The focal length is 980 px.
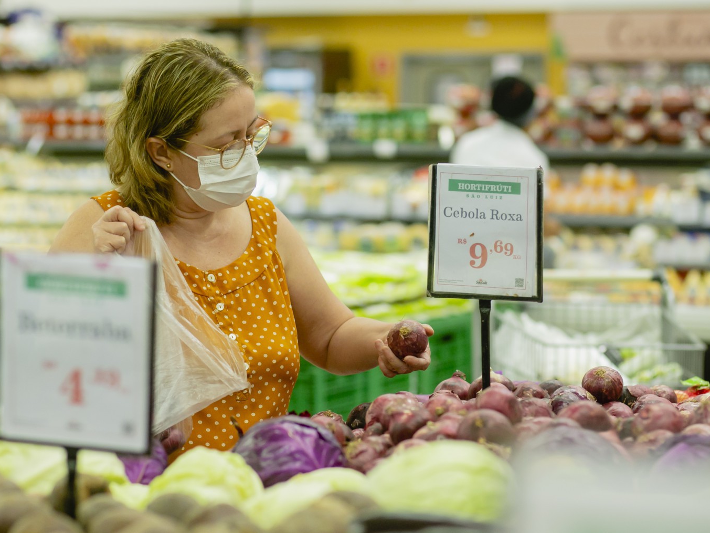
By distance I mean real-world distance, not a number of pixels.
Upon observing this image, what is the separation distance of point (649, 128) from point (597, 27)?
7.56 m

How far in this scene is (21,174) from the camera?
631 centimetres

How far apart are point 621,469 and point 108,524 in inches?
24.4

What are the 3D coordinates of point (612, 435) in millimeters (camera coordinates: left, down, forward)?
(-379, 249, 1458)

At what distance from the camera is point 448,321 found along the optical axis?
156 inches

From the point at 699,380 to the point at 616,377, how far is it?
2.02ft

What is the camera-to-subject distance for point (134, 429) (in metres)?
1.12

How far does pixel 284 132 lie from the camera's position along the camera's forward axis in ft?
19.5

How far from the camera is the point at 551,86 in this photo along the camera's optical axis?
45.7 ft

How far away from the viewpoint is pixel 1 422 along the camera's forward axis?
1186 mm

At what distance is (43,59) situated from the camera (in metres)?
11.5

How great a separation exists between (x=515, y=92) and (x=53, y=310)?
4.01 meters

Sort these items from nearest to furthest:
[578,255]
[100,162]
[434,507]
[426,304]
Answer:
1. [434,507]
2. [426,304]
3. [578,255]
4. [100,162]

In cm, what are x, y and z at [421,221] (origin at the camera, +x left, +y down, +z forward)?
(-38, -26, 569)

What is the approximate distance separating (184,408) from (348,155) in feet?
13.5

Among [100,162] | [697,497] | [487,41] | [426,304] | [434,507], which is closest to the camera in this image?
[697,497]

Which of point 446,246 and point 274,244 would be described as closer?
point 446,246

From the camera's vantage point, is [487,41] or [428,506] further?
[487,41]

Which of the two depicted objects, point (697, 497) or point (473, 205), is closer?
point (697, 497)

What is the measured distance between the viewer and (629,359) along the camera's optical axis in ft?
9.81

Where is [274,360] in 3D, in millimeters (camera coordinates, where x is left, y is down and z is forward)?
(173, 202, 2108)

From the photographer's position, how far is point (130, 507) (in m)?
1.22

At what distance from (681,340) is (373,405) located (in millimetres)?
1825
